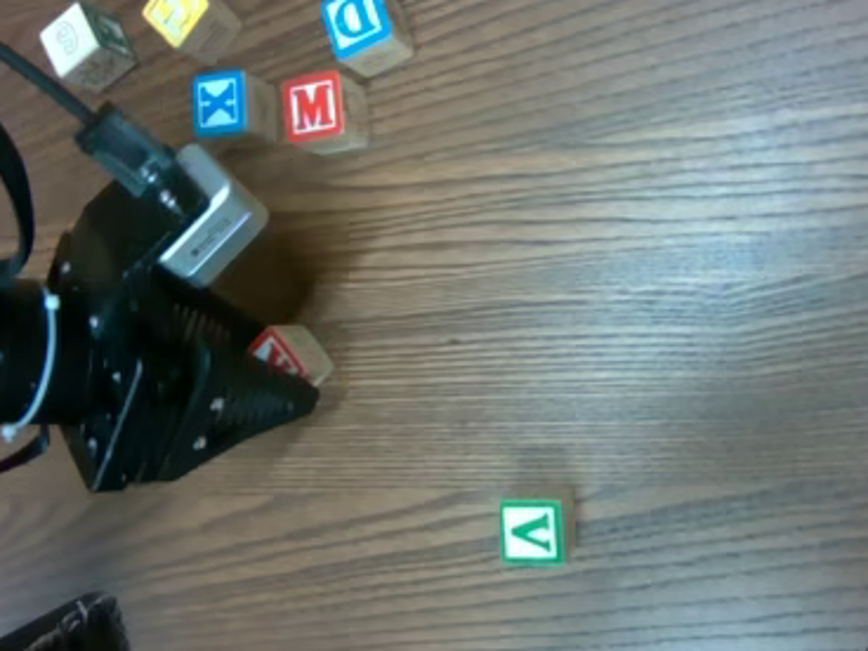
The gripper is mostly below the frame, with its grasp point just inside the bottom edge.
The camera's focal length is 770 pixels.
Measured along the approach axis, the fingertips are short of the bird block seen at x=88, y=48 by thirty-six centimetres.
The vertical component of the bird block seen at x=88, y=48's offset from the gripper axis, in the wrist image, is five centimetres up.
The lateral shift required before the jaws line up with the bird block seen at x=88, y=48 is twenty-two centimetres to the left.
